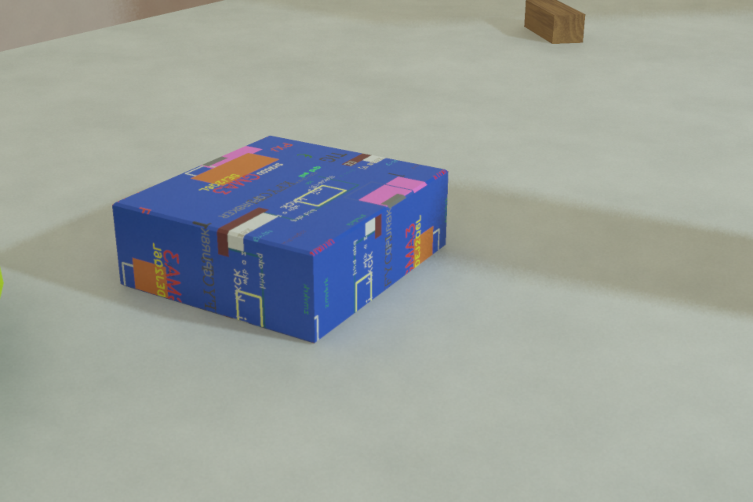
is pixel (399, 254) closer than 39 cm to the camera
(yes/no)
Yes.
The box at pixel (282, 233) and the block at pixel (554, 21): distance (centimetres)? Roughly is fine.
Roughly 39 cm in a straight line.
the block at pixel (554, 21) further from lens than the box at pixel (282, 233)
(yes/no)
Yes.
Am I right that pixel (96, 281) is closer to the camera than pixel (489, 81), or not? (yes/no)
Yes.
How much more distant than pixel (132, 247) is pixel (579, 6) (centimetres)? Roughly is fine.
44 cm, approximately.
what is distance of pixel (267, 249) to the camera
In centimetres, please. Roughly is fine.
Depth: 27 cm.
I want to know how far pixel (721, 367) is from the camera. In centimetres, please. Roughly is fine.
Maybe 26 cm.
